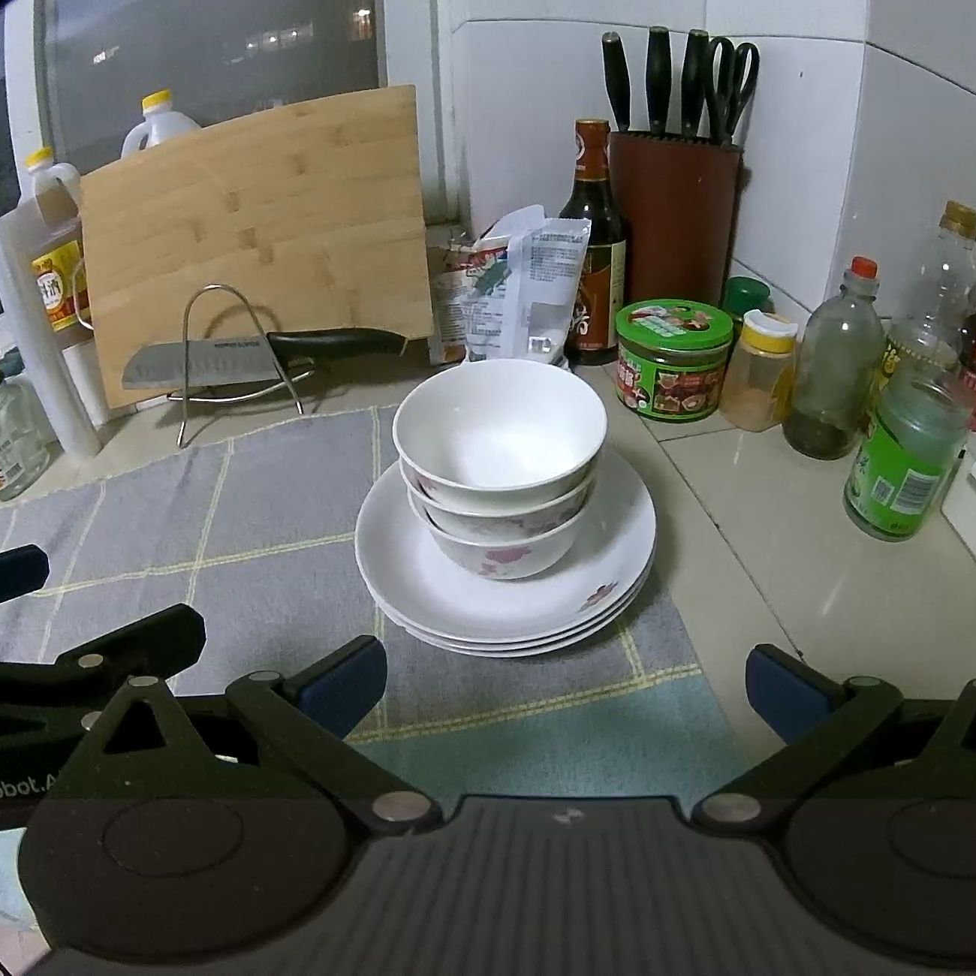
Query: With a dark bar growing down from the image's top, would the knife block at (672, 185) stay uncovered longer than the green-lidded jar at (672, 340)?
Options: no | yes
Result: no
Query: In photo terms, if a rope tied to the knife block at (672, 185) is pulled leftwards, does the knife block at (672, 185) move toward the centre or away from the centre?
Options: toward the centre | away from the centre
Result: toward the centre
